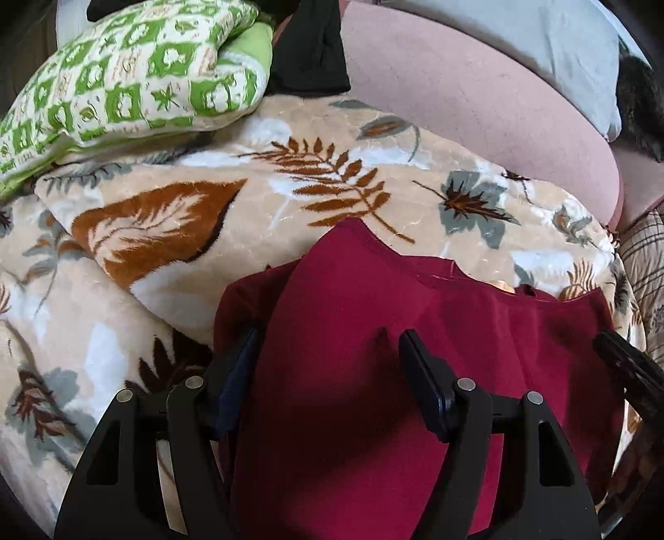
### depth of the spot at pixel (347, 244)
approximately 5.4 inches

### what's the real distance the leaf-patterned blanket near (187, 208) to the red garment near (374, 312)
approximately 6.2 inches

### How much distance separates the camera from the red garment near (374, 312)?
approximately 4.8 inches

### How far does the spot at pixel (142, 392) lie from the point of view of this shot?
approximately 4.2 inches

